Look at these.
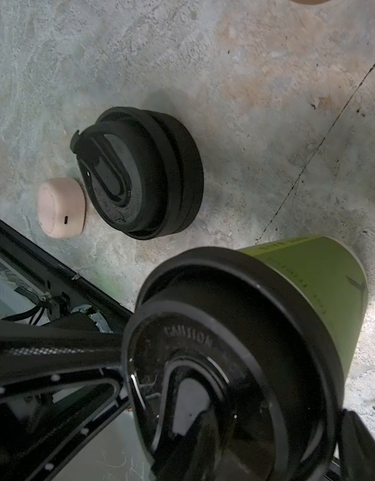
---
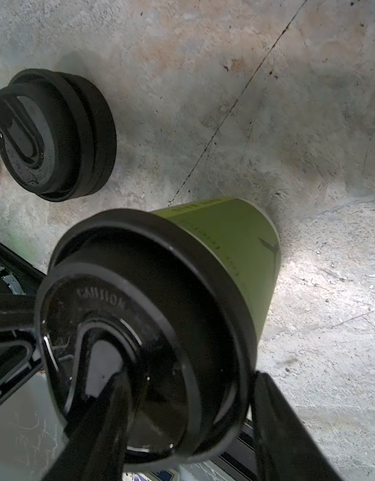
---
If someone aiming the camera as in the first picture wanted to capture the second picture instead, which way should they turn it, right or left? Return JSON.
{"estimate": "right"}
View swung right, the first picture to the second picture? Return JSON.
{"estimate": "yes"}
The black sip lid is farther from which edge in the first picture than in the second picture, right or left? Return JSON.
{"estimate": "left"}
